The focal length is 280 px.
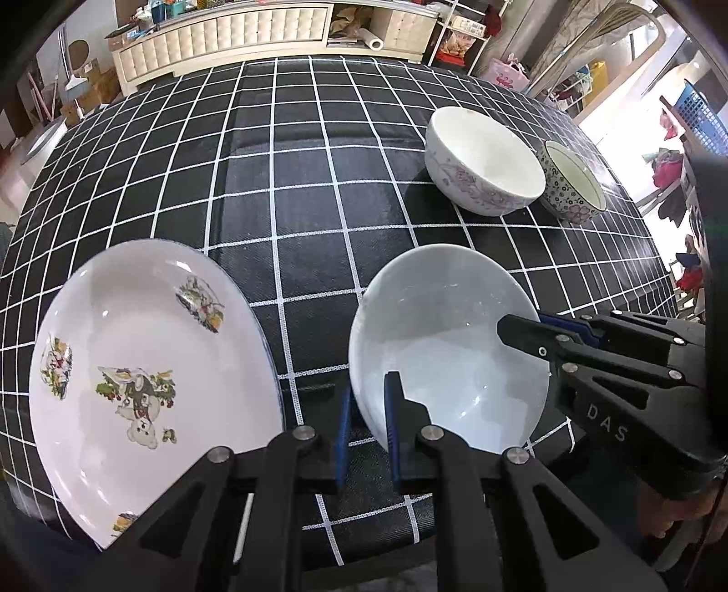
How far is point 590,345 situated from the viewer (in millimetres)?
113

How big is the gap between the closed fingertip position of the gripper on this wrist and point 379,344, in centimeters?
1.7

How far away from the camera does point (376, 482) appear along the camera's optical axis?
13.2 cm

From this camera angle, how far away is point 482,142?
0.21 m

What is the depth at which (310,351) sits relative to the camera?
15.3 cm

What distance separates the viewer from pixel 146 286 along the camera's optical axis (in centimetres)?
11.4

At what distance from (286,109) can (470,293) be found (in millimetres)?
247

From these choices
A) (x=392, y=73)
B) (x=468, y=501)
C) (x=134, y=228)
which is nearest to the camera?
(x=468, y=501)

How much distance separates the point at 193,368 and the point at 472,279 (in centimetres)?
15.0

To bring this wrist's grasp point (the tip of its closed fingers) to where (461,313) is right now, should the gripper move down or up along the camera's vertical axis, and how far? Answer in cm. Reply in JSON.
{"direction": "up", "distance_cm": 3.0}

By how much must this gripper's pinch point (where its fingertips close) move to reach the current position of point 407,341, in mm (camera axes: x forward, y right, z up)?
(14, 21, 16)

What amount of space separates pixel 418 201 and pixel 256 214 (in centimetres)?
12.2

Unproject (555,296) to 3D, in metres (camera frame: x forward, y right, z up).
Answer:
(0.207, 0.167, 0.008)

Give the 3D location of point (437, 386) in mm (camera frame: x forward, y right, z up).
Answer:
(145, 38, -44)

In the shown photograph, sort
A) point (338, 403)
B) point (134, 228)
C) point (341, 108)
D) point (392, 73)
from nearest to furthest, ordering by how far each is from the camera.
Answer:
point (338, 403) < point (134, 228) < point (341, 108) < point (392, 73)

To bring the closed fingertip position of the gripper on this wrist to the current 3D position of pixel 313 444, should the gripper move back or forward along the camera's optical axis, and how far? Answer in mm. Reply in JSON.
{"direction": "back", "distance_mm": 58}

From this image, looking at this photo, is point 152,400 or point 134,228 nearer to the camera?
point 152,400

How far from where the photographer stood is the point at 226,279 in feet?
0.36

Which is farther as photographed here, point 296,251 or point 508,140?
point 508,140

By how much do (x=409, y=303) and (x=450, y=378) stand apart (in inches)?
1.93

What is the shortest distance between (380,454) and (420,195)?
188mm

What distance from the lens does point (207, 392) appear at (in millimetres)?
113

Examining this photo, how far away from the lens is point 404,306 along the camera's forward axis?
0.450 ft

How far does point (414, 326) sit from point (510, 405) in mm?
69

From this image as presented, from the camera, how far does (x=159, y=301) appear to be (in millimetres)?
118

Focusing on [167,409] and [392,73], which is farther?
[392,73]

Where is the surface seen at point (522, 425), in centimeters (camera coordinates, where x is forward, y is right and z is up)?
(11.4, 7.6, -6.0)
